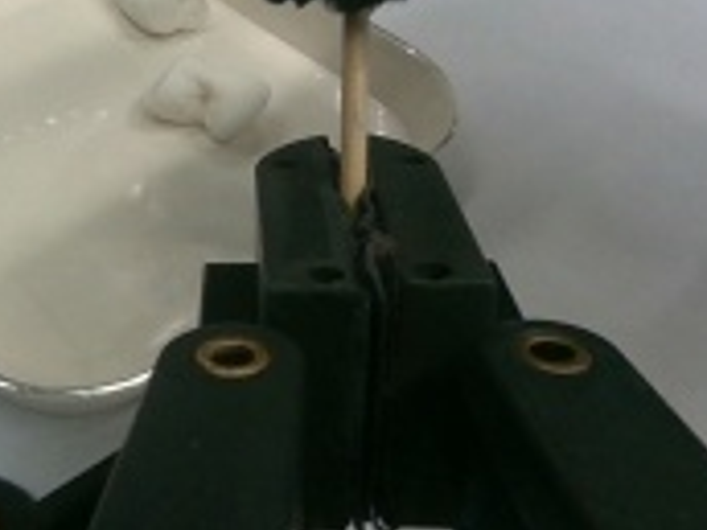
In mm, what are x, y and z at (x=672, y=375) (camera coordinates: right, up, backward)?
(73, -25, -219)

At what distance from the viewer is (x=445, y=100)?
0.243 m

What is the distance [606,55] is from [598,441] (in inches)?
10.15

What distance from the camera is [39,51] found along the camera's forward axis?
0.804 feet

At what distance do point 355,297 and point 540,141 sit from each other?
19.9 centimetres

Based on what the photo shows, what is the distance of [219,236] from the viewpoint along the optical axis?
0.706 feet

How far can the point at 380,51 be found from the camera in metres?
0.253

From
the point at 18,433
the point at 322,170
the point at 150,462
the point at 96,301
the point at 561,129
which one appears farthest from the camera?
the point at 561,129

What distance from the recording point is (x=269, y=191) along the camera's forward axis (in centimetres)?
9.5

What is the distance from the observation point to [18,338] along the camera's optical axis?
0.610 ft

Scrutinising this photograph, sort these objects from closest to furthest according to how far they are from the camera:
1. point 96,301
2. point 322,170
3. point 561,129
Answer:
point 322,170 → point 96,301 → point 561,129

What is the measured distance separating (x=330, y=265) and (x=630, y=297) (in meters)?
0.167

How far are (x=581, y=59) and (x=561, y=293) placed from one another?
0.104 meters

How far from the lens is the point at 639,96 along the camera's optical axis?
29.0cm

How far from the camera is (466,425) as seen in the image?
80mm

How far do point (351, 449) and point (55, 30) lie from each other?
210 mm

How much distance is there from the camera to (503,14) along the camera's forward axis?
1.003 feet

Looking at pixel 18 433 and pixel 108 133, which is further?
pixel 108 133

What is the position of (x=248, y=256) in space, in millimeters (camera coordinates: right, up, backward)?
(-26, 2, -213)

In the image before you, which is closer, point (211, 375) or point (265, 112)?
point (211, 375)

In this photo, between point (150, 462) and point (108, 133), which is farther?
point (108, 133)

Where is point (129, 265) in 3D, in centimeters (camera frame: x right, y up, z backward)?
(-5.2, 0.0, -20.4)

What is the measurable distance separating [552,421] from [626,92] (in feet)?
0.799
